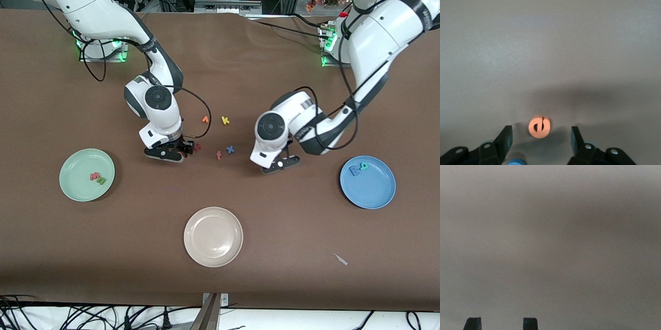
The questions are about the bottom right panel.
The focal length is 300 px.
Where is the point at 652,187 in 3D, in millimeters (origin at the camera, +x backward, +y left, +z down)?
(-164, -54, -32)

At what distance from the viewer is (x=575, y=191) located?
0.558ft

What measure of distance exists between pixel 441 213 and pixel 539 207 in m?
0.064

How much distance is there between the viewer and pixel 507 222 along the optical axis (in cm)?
18.2

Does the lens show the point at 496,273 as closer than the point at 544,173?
No

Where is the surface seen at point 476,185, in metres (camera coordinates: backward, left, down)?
(-0.176, 0.044, -0.038)

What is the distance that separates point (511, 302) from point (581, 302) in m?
0.046

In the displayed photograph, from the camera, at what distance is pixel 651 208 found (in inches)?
6.63

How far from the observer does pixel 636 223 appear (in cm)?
17.2

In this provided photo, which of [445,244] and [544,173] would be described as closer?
[544,173]

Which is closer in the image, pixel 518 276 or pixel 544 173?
pixel 544 173

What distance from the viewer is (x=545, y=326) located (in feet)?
0.674

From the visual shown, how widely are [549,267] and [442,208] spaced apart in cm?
7.7

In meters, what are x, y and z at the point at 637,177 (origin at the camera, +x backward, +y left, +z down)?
(-0.163, -0.046, -0.038)

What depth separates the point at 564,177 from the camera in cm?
16.8

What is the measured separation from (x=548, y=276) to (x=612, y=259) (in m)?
0.040

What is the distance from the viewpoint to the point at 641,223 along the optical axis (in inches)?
6.78

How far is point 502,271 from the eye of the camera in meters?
0.195

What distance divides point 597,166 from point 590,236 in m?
0.041

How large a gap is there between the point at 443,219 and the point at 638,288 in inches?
5.04

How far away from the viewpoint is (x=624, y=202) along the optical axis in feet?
0.555
